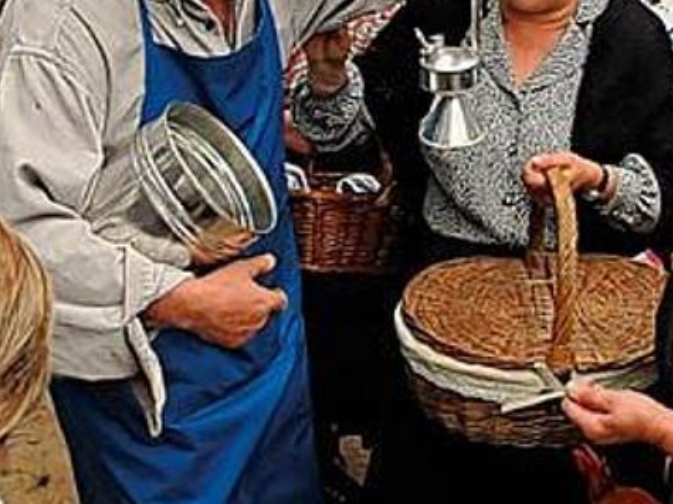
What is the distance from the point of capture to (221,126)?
7.07 ft

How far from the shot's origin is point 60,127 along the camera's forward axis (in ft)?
6.82

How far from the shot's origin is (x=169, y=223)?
2.14 m

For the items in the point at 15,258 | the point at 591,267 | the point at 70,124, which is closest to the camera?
the point at 15,258

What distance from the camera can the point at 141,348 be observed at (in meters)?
2.13

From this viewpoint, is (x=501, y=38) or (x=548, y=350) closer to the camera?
(x=548, y=350)

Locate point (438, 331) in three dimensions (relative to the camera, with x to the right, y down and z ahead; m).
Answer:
(0.17, 0.13, 2.28)

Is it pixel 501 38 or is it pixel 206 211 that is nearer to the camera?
pixel 206 211

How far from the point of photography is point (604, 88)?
260 centimetres

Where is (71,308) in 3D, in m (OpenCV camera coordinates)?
(-0.39, 0.08, 2.09)

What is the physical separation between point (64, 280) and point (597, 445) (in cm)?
87

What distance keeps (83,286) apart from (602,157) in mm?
1048

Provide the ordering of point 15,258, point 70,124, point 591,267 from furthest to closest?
1. point 591,267
2. point 70,124
3. point 15,258

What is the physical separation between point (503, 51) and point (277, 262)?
2.03 feet

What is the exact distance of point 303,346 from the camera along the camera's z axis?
2.61m

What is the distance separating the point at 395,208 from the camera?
292cm

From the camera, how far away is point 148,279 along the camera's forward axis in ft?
6.93

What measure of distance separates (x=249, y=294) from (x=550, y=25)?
86 centimetres

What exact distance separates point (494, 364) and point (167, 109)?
65 cm

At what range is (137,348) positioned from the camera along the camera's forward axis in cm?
213

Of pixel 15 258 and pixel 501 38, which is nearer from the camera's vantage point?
pixel 15 258

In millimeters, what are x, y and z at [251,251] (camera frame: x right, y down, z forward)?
(-142, -2, 2347)

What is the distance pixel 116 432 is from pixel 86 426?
2.5 inches
